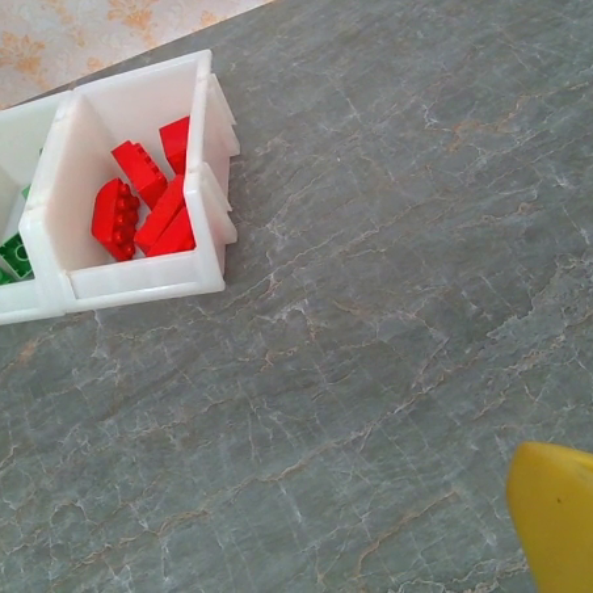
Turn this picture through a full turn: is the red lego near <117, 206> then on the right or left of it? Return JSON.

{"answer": "left"}

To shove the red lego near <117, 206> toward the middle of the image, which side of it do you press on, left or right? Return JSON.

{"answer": "left"}

